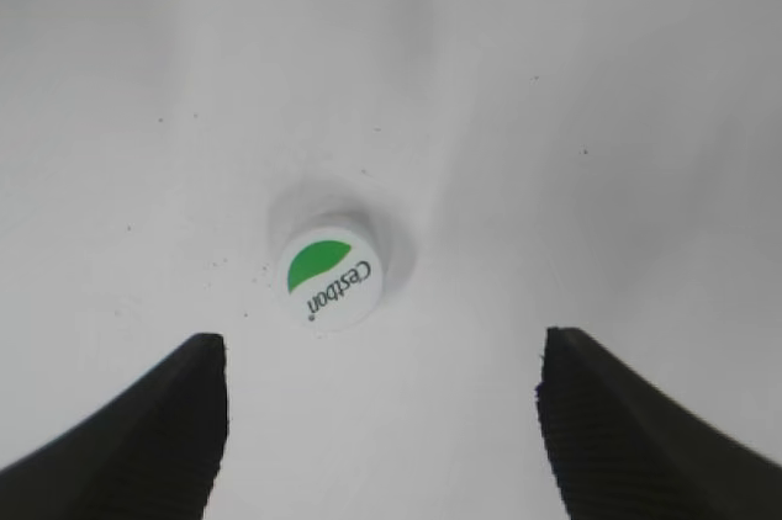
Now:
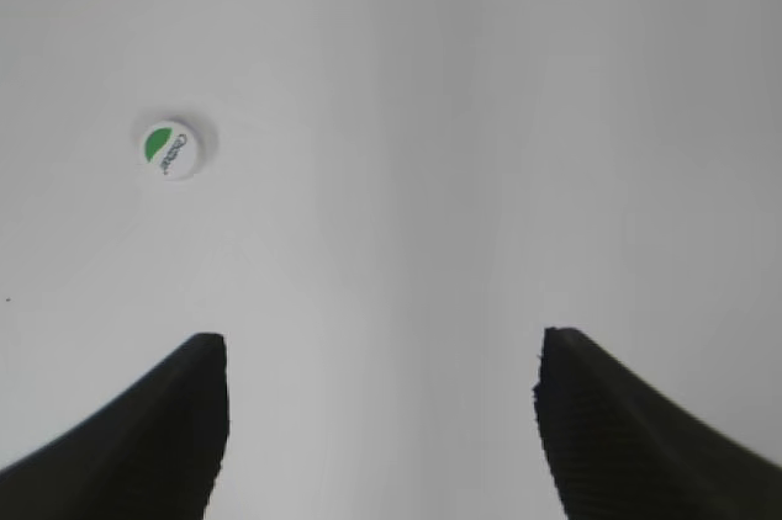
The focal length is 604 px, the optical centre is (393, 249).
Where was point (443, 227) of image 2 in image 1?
out of view
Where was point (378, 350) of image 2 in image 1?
out of view
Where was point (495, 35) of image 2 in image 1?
out of view
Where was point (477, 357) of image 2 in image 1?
out of view
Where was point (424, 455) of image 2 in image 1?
out of view
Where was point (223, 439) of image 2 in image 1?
on the gripper
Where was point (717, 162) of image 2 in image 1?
out of view
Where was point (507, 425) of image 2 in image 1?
out of view
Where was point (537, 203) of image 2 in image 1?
out of view
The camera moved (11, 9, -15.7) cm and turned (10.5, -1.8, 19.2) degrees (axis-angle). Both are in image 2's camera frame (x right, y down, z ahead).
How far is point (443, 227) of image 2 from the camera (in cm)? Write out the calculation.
Same point in image 1: out of view, so can't triangulate
Depth by eye: about 32.6 cm
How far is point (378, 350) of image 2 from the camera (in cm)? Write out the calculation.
Same point in image 1: out of view, so can't triangulate
Depth by eye: about 33.1 cm
